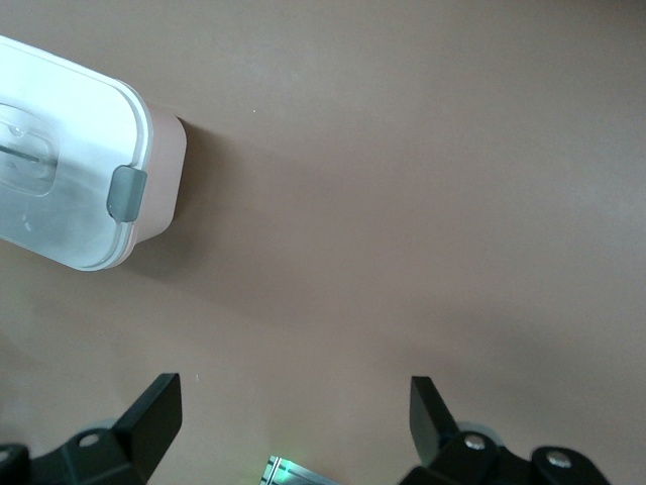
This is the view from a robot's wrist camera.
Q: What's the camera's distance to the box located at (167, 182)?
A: 0.550 meters
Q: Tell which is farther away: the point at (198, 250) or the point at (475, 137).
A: the point at (198, 250)
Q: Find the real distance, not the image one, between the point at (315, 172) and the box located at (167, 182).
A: 0.211 meters
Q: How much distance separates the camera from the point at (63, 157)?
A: 0.472 meters
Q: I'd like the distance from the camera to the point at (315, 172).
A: 0.573 meters
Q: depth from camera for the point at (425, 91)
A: 0.527 meters
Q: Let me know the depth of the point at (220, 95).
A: 0.577 meters
